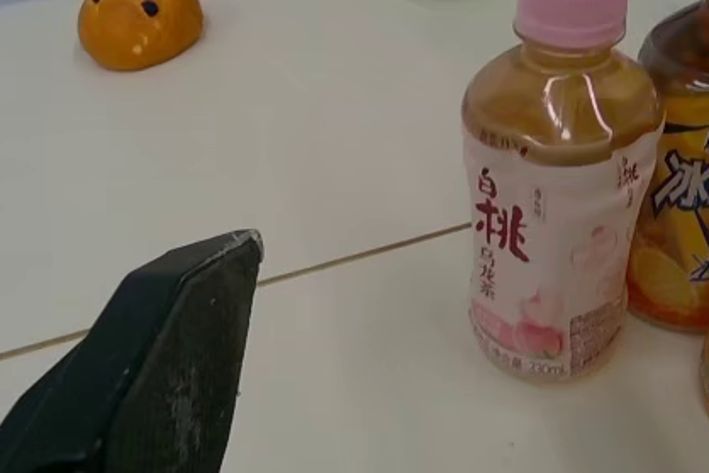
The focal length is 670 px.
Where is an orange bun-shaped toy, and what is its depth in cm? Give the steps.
Pixel: (139, 21)
Endpoints: (80, 40), (198, 4)
Apparent span = √((198 − 80)² + (40 − 4)²) = 123 px
True span ≈ 8.3 cm
Distance from the camera = focal length × true span / apparent span = 670 × 8.3 / 123 = 45.2 cm
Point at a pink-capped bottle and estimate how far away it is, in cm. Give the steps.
Pixel: (562, 114)
Endpoints: (468, 170), (654, 163)
Apparent span = √((654 − 468)² + (170 − 163)²) = 186 px
True span ≈ 5.6 cm
Distance from the camera = focal length × true span / apparent span = 670 × 5.6 / 186 = 20.2 cm
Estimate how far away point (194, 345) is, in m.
0.074
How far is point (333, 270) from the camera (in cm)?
30.7
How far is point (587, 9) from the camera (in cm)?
17.2
